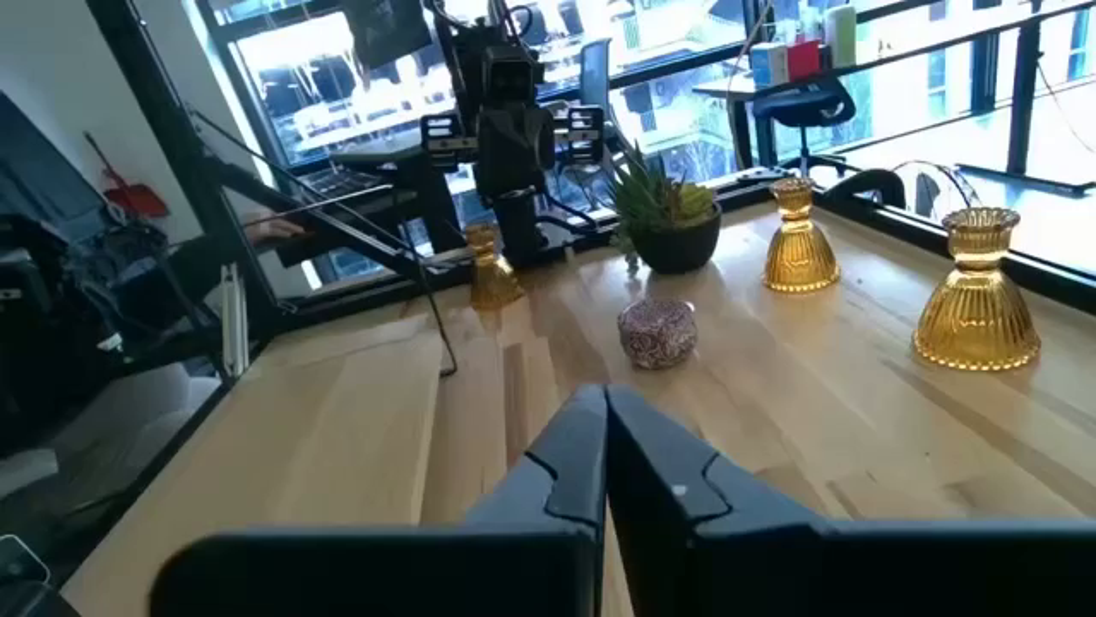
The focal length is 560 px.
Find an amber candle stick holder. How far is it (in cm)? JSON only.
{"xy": [976, 335], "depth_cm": 34.9}
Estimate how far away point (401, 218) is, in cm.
118.3
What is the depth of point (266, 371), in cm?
64.7
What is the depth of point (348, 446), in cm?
36.7
